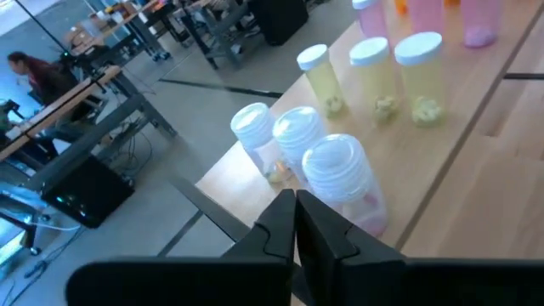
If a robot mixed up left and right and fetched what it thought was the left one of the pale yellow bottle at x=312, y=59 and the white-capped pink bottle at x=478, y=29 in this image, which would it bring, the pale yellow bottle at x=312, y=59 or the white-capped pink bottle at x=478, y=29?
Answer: the white-capped pink bottle
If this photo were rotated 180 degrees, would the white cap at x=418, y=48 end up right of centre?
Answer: no
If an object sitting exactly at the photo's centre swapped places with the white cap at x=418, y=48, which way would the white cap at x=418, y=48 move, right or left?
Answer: left
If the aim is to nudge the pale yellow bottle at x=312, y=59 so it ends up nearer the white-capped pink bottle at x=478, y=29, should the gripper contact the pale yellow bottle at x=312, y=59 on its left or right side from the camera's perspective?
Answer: left
